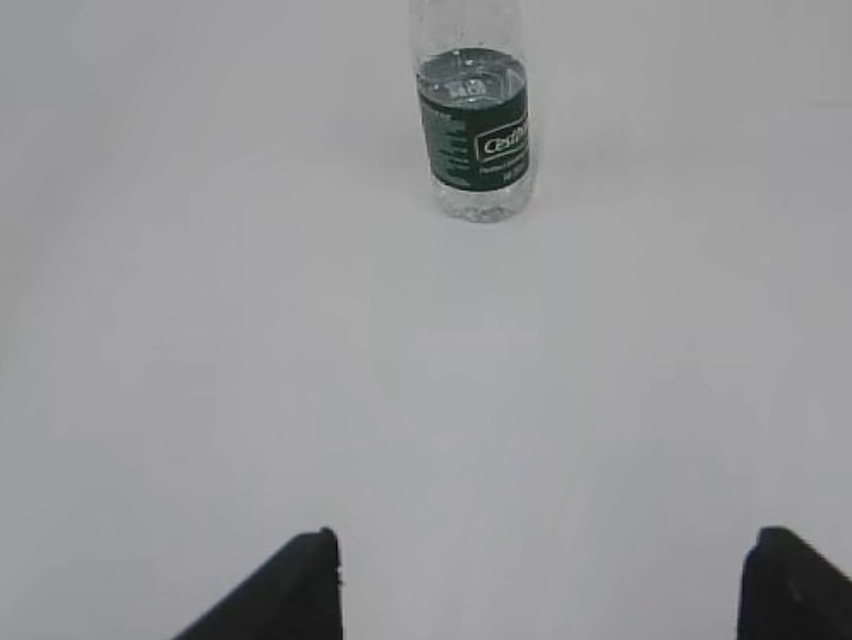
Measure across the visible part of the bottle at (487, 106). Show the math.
True size ≈ 5.8 cm
Opposite edges: (421, 115), (528, 101)
Apparent size = sqrt((528 - 421)^2 + (115 - 101)^2) = 108 px
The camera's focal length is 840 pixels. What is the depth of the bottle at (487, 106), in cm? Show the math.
Distance from the camera = focal length * true size / apparent size = 840 * 5.8 / 108 = 45.1 cm
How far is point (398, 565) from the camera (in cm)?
36.7
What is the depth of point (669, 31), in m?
0.622
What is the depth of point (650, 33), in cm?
62.2
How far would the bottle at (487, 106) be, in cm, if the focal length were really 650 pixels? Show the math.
Distance from the camera = focal length * true size / apparent size = 650 * 5.8 / 108 = 34.9 cm
